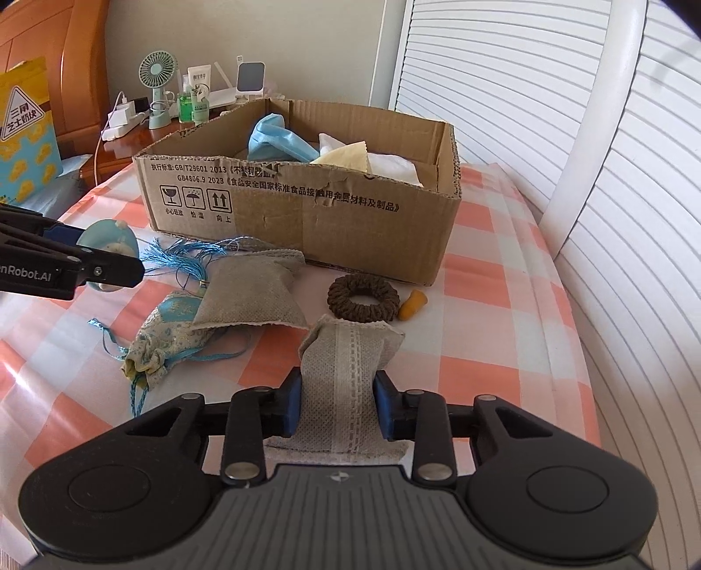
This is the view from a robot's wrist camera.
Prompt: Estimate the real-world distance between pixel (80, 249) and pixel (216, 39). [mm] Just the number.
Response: 950

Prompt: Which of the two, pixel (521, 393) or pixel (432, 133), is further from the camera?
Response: pixel (432, 133)

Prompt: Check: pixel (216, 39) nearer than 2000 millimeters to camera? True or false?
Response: true

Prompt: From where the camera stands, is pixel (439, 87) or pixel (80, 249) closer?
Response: pixel (80, 249)

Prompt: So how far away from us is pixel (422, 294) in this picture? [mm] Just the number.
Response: 222

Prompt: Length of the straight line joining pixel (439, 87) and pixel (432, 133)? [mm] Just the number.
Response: 398

